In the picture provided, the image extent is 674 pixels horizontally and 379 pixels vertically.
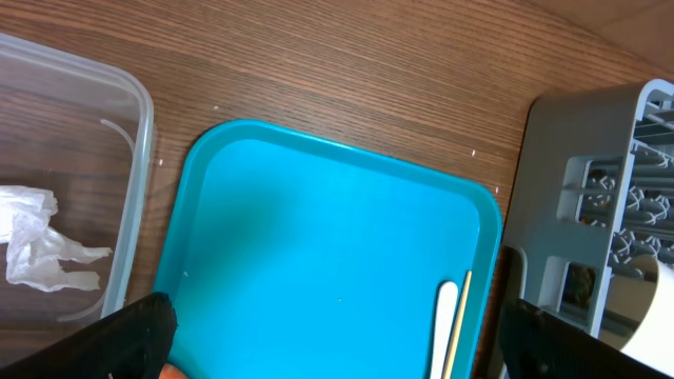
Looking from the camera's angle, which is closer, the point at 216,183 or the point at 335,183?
the point at 216,183

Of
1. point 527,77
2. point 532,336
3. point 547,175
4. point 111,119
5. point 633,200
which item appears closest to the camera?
point 532,336

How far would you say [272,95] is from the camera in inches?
11.18

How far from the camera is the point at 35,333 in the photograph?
0.236 metres

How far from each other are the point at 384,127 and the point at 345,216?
0.295 feet

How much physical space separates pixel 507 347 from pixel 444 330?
0.271m

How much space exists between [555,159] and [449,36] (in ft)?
0.526

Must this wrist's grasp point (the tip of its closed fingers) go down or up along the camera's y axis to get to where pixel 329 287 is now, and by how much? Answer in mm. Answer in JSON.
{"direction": "down", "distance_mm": 52}

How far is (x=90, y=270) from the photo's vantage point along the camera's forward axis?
236mm

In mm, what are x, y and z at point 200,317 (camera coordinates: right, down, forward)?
(-108, 100, 268)

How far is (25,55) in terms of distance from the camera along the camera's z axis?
0.568 ft

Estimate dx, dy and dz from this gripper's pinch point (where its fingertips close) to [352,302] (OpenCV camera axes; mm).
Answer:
(14, 68, 215)

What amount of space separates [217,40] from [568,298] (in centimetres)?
37.4

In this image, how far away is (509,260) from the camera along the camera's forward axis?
0.366m

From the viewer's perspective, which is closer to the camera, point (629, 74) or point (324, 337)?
point (324, 337)

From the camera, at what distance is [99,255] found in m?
0.238

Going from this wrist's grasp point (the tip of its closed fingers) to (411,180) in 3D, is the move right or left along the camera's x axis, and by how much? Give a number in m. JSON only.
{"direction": "right", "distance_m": 0.071}

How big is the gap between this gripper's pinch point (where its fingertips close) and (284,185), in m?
0.200

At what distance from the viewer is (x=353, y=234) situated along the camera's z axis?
30.8 centimetres

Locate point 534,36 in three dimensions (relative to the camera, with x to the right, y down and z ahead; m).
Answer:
(0.217, -0.170, 0.373)

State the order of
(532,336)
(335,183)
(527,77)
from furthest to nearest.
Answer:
(527,77) > (335,183) > (532,336)

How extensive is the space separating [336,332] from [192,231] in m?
0.153

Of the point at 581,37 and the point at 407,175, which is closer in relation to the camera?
the point at 407,175

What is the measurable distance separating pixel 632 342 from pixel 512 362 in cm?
29.4

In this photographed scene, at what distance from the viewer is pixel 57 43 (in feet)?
0.771

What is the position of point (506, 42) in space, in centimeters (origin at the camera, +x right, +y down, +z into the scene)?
(17.9, -15.8, 36.1)

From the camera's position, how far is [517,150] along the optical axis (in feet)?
1.216
